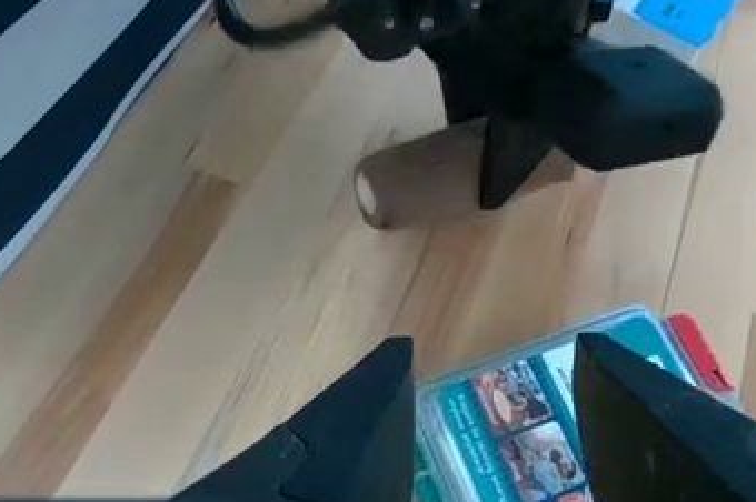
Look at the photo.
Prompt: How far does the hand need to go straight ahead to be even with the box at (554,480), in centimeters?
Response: ~12.2 cm

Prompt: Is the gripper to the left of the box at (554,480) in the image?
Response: yep

